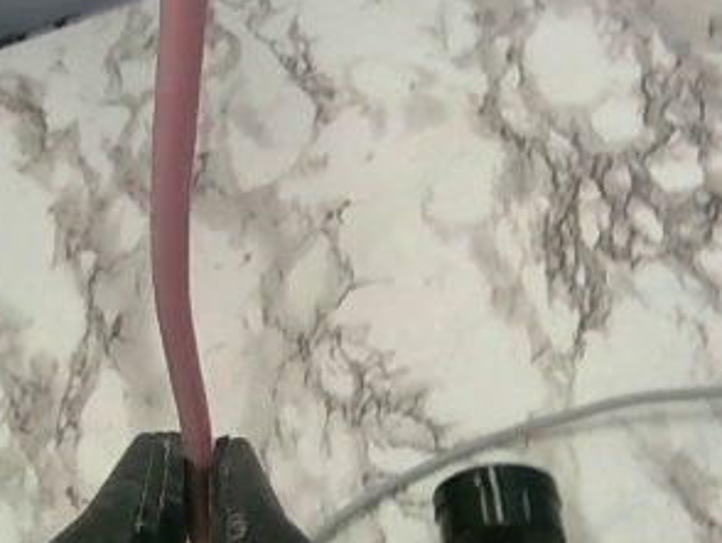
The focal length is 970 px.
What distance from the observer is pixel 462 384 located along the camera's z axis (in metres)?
0.38

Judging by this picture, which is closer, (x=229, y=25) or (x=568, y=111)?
(x=568, y=111)

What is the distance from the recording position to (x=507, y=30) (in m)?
0.53

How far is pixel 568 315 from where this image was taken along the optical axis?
39.8 centimetres

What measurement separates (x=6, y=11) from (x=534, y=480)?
1.781 feet

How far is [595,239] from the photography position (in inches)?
16.60

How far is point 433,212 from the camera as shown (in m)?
0.45

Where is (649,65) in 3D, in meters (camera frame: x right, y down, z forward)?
(0.138, -0.099, 0.492)

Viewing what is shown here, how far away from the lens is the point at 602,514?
0.34 meters

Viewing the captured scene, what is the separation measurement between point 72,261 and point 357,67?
0.615ft

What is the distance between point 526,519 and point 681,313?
0.13 meters

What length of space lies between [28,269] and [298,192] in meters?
0.14

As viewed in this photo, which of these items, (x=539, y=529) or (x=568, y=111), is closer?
(x=539, y=529)

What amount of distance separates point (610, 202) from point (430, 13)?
180 millimetres

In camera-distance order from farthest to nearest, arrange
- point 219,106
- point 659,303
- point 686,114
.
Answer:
point 219,106
point 686,114
point 659,303

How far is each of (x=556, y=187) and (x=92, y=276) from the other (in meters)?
0.22

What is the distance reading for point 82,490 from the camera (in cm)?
38.0

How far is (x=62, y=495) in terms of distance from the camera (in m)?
0.38

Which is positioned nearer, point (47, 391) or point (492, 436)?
point (492, 436)

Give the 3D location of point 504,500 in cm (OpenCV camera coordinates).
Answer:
(4.5, 7.2, 30.6)

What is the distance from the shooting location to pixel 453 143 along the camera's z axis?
1.574ft

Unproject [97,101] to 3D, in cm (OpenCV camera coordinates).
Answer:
(-15.6, -10.0, 56.4)

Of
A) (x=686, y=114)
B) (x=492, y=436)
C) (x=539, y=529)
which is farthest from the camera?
(x=686, y=114)
